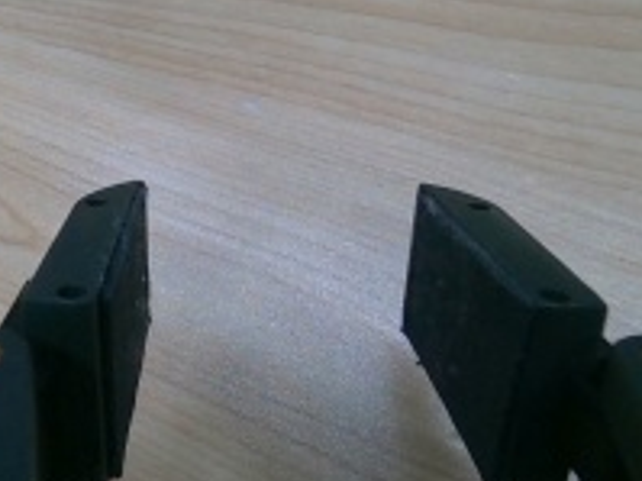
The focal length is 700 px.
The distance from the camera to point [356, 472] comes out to 110 millimeters.
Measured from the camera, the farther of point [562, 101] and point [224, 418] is point [562, 101].
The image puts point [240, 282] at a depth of 128 millimeters.
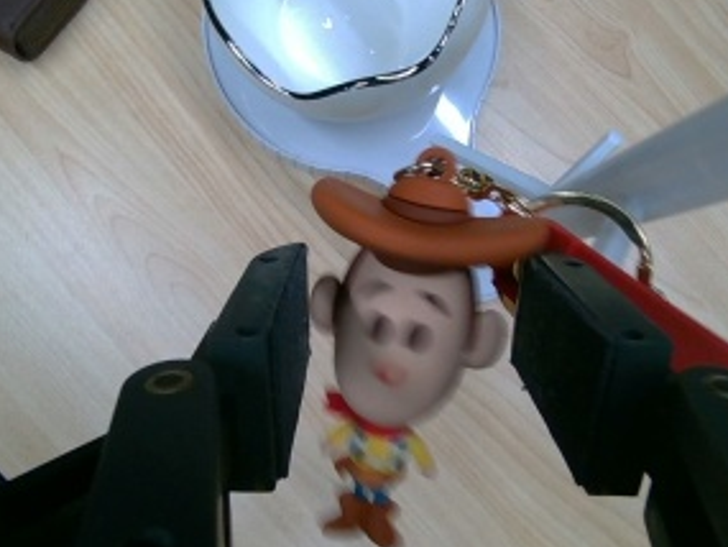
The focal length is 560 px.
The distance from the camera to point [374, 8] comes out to 311 millimeters.
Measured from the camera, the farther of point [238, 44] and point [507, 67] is point [507, 67].
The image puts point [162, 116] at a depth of 318 millimeters.
